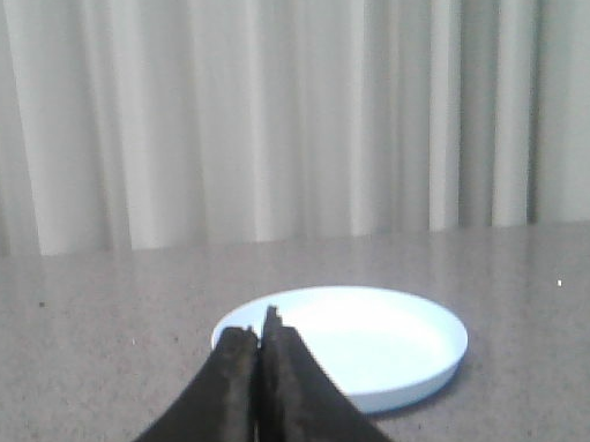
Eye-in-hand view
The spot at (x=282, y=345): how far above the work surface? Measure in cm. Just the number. 14.2
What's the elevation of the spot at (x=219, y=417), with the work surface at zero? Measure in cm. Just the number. 14.5
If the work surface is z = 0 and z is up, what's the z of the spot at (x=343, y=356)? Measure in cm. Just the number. 0.0
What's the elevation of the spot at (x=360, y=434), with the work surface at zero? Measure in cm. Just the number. 14.3
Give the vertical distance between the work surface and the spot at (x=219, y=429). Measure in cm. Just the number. 14.5
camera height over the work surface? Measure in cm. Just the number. 18.8
